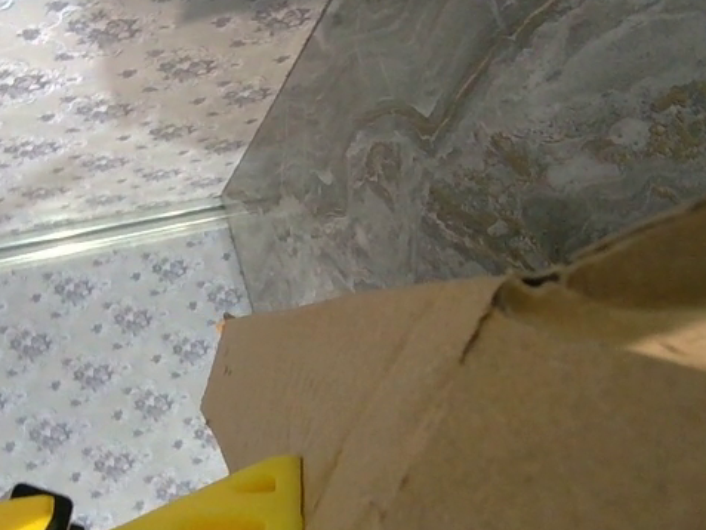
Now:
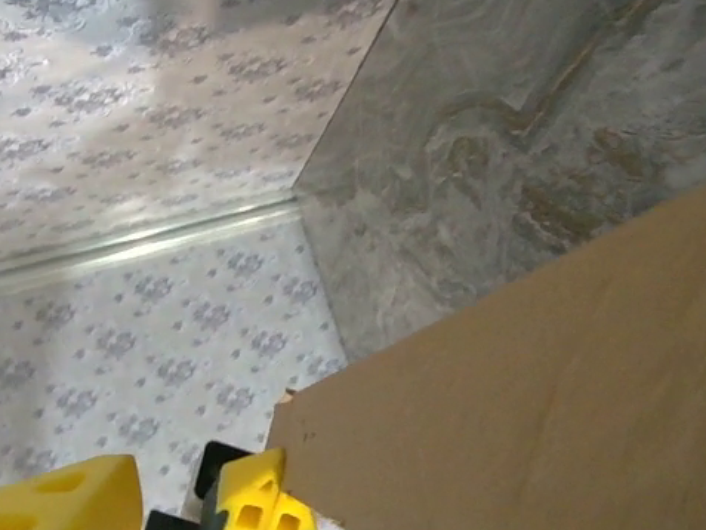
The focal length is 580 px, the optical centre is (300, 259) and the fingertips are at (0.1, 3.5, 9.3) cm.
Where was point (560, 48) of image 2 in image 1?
[463, 59]
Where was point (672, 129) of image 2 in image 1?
[553, 133]
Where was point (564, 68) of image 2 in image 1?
[466, 78]
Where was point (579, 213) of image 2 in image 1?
[477, 212]
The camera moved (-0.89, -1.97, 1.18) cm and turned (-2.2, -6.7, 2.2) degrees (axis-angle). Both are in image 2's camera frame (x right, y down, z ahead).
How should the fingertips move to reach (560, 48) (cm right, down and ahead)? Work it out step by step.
Match in image 1: (463, 59)
Lens distortion: small
Without the rotation = (463, 59) rotated by (2.2, 6.7, -2.2) degrees = (533, 17)
Shift in y = 17 - 48 = -31 px
Pixels from centre = 17 - 259 = -242 px
Depth = (focal length * move down - pixels from centre * move ahead) / shift = (580 * (-1.97) - (-242) * 1.18) / (-31) = (-1142.6 - (-285.56)) / (-31) = -857.04 / (-31) = 27.6 cm
Right of the camera = (x - centre x) * depth / focal length = (560 - 300) * 27.6 / 580 = 12.4 cm
Down from the camera = (y - centre y) * depth / focal length = (48 - 259) * 27.6 / 580 = -10.0 cm
From the fingertips = (right, down, depth) - fingertips = (12.4, -10.0, 27.6) - (0.1, 3.5, 9.3) = (12.3, -13.5, 18.3) cm
Between the fingers? no
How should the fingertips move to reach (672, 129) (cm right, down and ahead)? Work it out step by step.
Match in image 1: (553, 133)
Lens distortion: small
Without the rotation = (553, 133) rotated by (2.2, 6.7, -2.2) degrees = (636, 89)
Shift in y = 89 - 129 = -40 px
Pixels from centre = 89 - 259 = -170 px
Depth = (focal length * move down - pixels from centre * move ahead) / shift = (580 * (-1.97) - (-170) * 1.18) / (-40) = (-1142.6 - (-200.6)) / (-40) = -942 / (-40) = 23.6 cm
Right of the camera: about 15.4 cm
Down from the camera: about -5.3 cm
From the fingertips = (right, down, depth) - fingertips = (15.4, -5.3, 23.6) - (0.1, 3.5, 9.3) = (15.3, -8.8, 14.3) cm
Between the fingers? no
